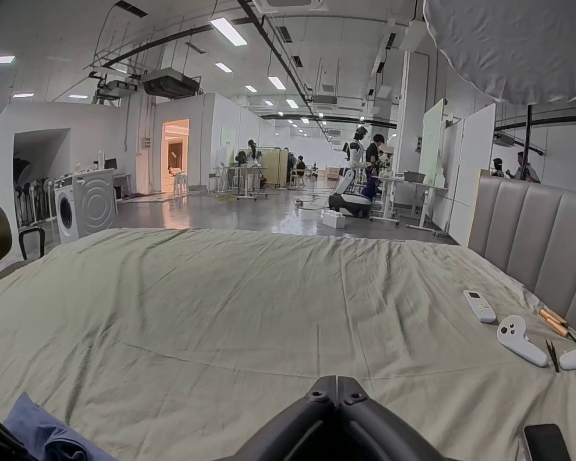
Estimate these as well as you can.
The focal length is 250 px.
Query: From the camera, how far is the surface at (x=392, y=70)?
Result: approximately 5740 millimetres
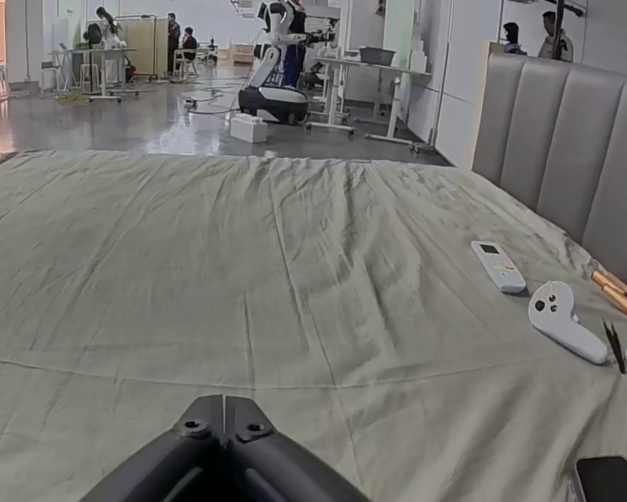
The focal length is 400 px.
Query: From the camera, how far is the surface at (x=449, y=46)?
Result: approximately 3091 millimetres
